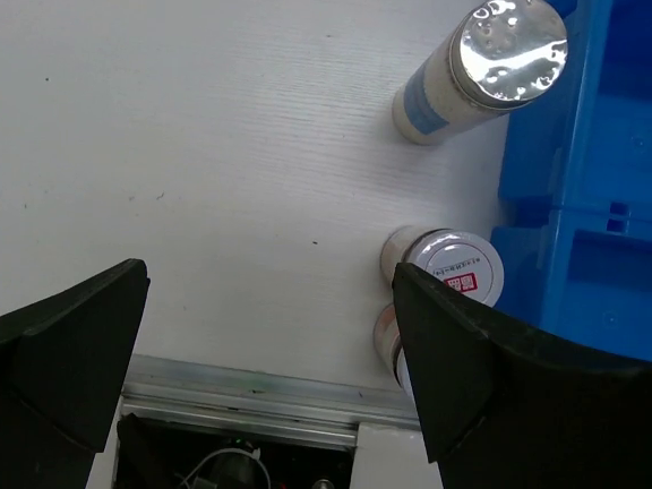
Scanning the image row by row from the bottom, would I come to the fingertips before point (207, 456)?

no

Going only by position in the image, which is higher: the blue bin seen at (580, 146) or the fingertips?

the blue bin seen at (580, 146)

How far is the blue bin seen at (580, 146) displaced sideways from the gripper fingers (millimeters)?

184 right

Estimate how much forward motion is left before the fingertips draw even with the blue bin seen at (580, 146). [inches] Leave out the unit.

4.9

